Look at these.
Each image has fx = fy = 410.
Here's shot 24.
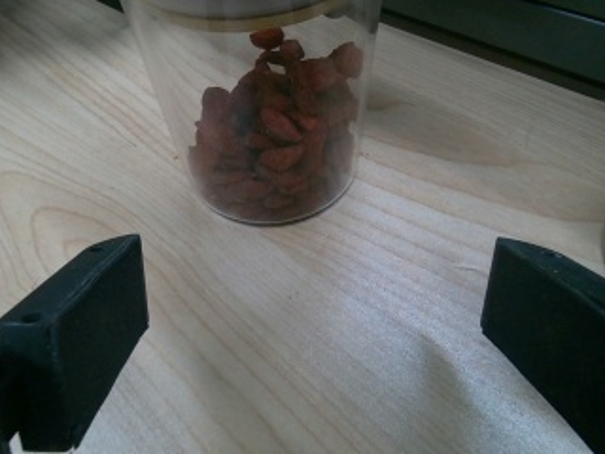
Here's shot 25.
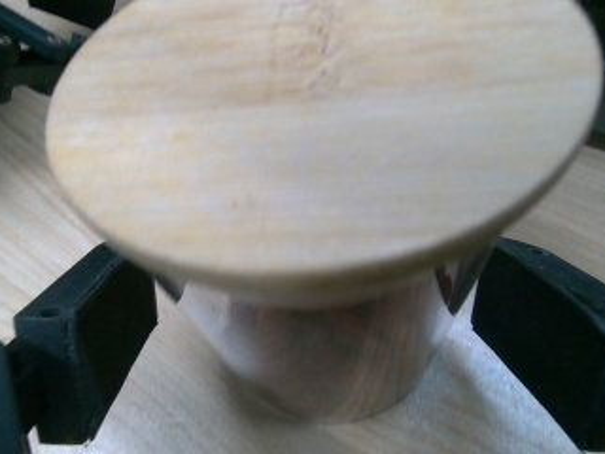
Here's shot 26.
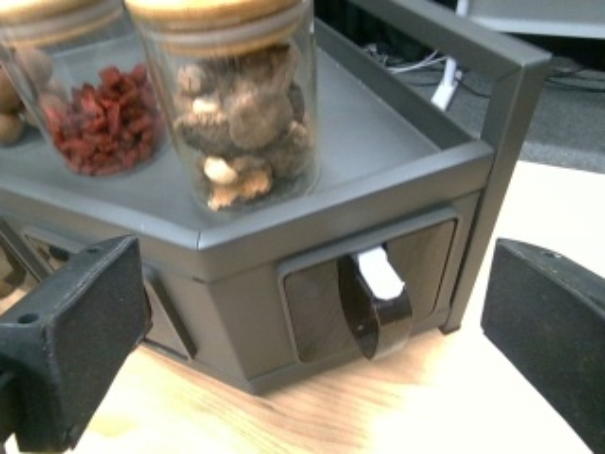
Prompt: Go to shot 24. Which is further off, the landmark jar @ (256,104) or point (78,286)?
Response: the landmark jar @ (256,104)

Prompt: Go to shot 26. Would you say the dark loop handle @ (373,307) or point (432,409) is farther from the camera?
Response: point (432,409)

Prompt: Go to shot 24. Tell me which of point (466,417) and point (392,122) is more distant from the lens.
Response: point (392,122)

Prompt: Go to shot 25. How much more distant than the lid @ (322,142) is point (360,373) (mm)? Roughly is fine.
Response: 31 mm

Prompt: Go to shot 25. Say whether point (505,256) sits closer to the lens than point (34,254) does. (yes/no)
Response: yes

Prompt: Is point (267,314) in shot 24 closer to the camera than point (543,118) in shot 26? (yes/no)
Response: yes

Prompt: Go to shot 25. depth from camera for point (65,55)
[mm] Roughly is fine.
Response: 140 mm

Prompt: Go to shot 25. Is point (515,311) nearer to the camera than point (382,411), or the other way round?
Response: point (515,311)

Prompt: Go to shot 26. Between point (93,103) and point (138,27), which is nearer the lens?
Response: point (138,27)

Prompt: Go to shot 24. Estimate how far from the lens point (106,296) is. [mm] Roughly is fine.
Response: 72 mm

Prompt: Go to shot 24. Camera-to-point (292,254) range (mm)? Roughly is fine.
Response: 133 mm

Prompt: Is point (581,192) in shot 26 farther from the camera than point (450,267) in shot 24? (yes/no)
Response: yes

